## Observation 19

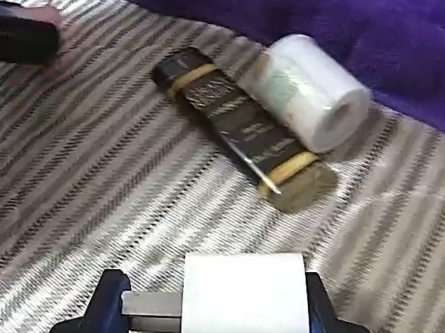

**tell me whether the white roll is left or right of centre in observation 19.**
Right

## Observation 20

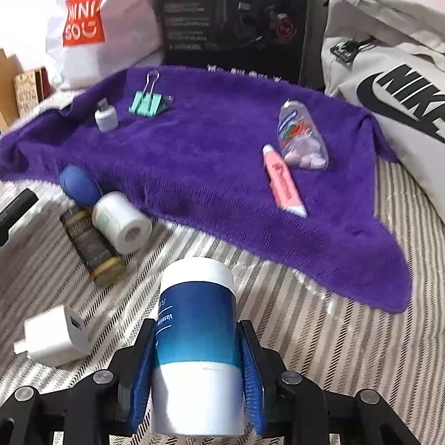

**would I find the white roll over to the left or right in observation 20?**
Left

